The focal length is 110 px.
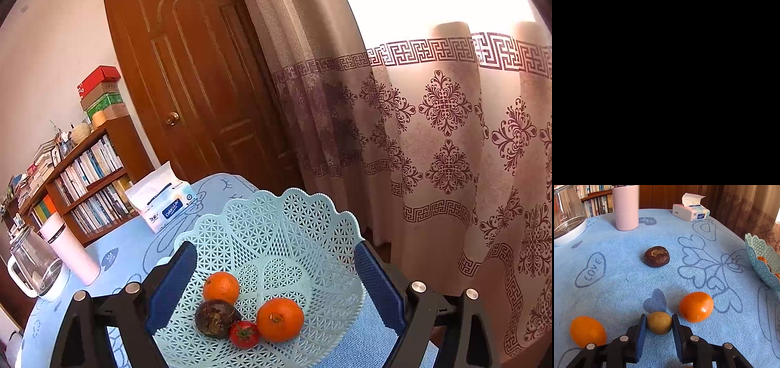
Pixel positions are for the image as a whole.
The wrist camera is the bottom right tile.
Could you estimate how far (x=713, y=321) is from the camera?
0.426ft

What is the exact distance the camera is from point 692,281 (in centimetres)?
17.2

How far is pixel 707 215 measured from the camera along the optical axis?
0.39 m

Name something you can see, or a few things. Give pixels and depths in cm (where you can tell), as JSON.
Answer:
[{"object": "dark round fruit", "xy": [657, 256], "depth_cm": 17.2}, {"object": "glass kettle", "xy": [563, 214]}, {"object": "tissue box", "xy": [690, 213], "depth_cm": 33.0}, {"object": "small brown fruit", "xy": [659, 323], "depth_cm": 10.3}, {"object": "orange", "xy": [696, 306], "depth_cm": 11.2}, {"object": "basket", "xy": [770, 265]}]

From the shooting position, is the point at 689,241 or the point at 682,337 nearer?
the point at 682,337

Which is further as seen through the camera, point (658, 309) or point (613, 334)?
point (658, 309)

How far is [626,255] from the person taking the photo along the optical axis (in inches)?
7.61

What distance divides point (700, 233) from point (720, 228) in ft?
0.47

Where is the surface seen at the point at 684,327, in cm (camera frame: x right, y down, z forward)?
(1.6, 4.5, 9.2)

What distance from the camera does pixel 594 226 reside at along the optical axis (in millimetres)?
278

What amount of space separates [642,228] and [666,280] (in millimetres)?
184

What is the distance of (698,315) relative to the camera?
11.1 centimetres

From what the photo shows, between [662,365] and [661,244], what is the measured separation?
210 mm

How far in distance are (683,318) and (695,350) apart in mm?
57

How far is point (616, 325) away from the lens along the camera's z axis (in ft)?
0.37

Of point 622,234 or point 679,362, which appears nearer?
point 679,362

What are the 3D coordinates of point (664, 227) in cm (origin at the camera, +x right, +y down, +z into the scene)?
(-0.5, -13.8, 29.1)

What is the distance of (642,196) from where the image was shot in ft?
2.98
